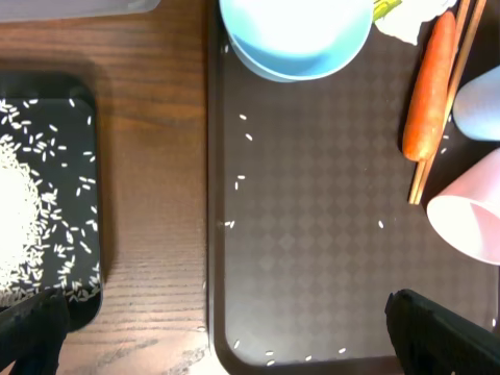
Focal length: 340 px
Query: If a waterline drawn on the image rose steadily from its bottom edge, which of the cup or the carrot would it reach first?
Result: the cup
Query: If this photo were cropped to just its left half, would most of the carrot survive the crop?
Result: no
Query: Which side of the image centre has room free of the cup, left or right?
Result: left
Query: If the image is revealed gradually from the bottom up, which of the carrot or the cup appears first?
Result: the cup
